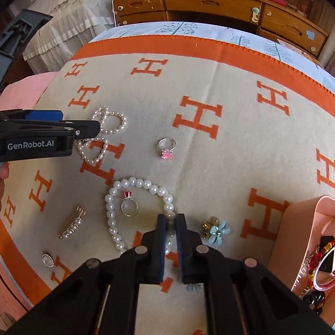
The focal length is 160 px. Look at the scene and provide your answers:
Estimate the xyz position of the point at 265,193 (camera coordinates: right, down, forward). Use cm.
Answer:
(8.9, 2.2, 12.3)

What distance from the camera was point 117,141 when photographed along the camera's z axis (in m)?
0.160

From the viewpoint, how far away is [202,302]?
9.9 cm

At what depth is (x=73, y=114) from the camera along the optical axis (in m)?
0.188

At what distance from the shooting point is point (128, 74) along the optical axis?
194 mm

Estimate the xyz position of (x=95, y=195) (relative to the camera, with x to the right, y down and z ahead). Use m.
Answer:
(-0.072, 0.027, 0.145)

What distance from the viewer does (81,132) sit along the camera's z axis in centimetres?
13.3

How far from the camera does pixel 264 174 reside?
0.128 meters

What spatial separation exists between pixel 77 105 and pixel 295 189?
0.294m

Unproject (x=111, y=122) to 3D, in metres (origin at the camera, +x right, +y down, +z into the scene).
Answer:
(-0.065, -0.052, 0.169)

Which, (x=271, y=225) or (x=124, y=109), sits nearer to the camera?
(x=271, y=225)

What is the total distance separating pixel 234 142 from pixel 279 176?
5.6 cm

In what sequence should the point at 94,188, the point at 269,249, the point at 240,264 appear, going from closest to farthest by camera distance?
the point at 240,264 → the point at 269,249 → the point at 94,188

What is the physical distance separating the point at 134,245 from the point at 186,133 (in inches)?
4.52

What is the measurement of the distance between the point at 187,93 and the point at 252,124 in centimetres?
8.0

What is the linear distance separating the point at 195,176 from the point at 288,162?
0.101m

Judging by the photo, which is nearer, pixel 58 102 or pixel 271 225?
pixel 271 225

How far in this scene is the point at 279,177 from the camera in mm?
124

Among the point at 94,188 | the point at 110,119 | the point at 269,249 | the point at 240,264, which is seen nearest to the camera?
the point at 240,264

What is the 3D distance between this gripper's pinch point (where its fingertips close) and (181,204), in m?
0.017

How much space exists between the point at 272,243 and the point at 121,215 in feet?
0.465

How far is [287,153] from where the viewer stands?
13.0cm

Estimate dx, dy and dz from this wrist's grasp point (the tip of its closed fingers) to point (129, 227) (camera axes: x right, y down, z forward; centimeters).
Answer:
(-3.7, 0.8, 0.4)

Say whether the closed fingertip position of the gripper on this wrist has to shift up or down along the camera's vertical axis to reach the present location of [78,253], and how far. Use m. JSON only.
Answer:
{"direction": "down", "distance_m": 0.044}

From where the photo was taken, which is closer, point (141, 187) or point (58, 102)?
point (141, 187)

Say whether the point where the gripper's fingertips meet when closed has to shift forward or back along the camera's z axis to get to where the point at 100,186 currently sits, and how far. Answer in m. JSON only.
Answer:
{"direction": "forward", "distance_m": 0.020}

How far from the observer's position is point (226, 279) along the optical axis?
50 mm
